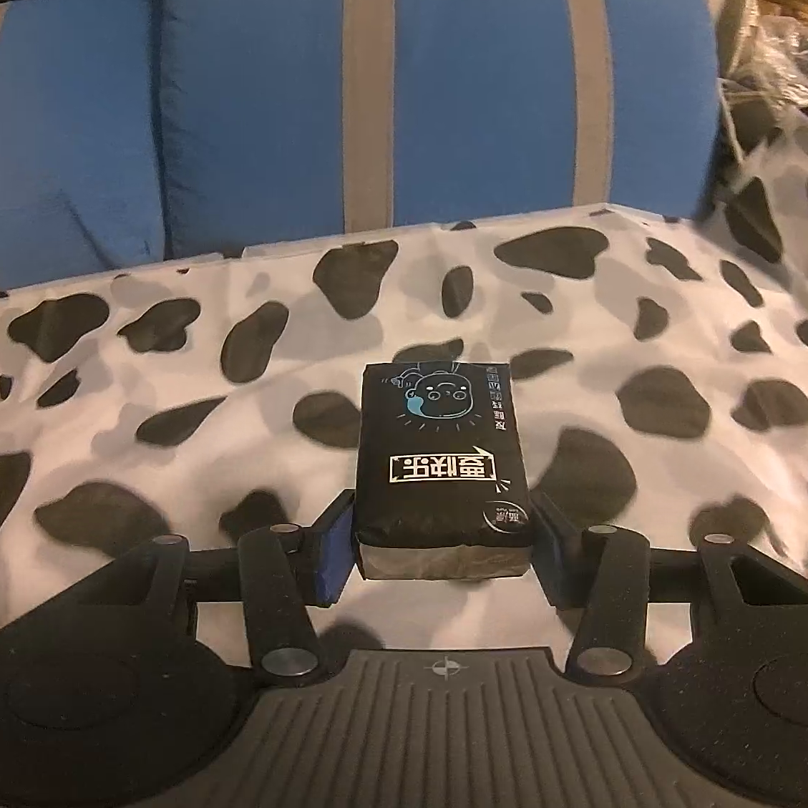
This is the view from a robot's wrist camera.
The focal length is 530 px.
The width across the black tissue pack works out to four centimetres.
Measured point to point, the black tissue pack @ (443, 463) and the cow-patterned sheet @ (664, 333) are thirty-two centimetres apart.
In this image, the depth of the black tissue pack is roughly fourteen centimetres.
